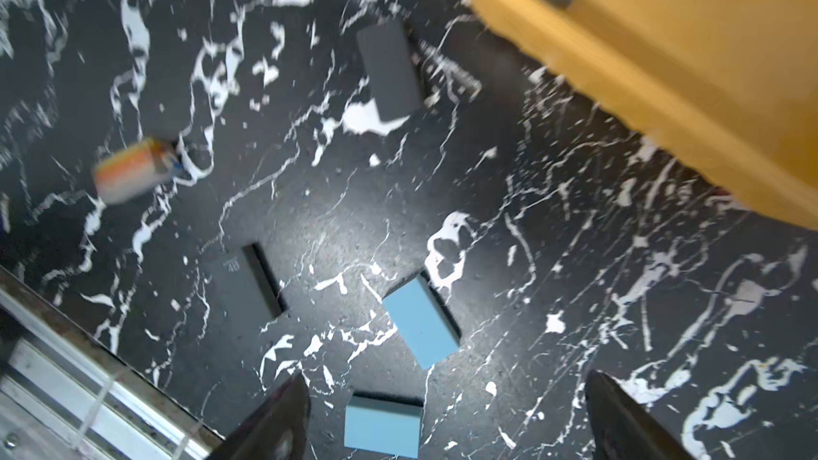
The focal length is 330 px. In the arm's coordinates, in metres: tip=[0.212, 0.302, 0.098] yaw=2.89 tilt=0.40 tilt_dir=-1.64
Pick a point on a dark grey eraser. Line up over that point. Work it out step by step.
Dark grey eraser: pixel (381, 39)
Where the gripper would land: (465, 289)
Error right in the image ~ -0.043 m
Error up in the image ~ 0.123 m
Image right, in the arm's axes = (cos(yaw), sin(yaw)) = (cos(2.89), sin(2.89)) = (-0.969, 0.249)
Image up, in the arm's axes = (-sin(yaw), cos(yaw)) = (-0.249, -0.969)
Move = error right * image right + error up * image up = -0.043 * (-0.969, 0.249) + 0.123 * (-0.249, -0.969) = (0.011, -0.130) m
New position = tip + move = (0.212, 0.302) + (0.011, -0.130) = (0.223, 0.172) m
Length of the move = sqrt(0.011**2 + (-0.130)**2) = 0.130 m
Lined up before the move (within 0.02 m)? 0.130 >= 0.02, so no
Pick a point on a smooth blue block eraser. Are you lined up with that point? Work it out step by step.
Smooth blue block eraser: pixel (430, 336)
Where the gripper would land: (465, 289)
Error right in the image ~ -0.019 m
Error up in the image ~ -0.021 m
Image right, in the arm's axes = (cos(yaw), sin(yaw)) = (cos(2.89), sin(2.89)) = (-0.969, 0.249)
Image up, in the arm's axes = (-sin(yaw), cos(yaw)) = (-0.249, -0.969)
Move = error right * image right + error up * image up = -0.019 * (-0.969, 0.249) + (-0.021) * (-0.249, -0.969) = (0.024, 0.016) m
New position = tip + move = (0.212, 0.302) + (0.024, 0.016) = (0.236, 0.318) m
Length of the move = sqrt(0.024**2 + 0.016**2) = 0.029 m
Lined up (within 0.02 m)? 0.029 >= 0.02, so no
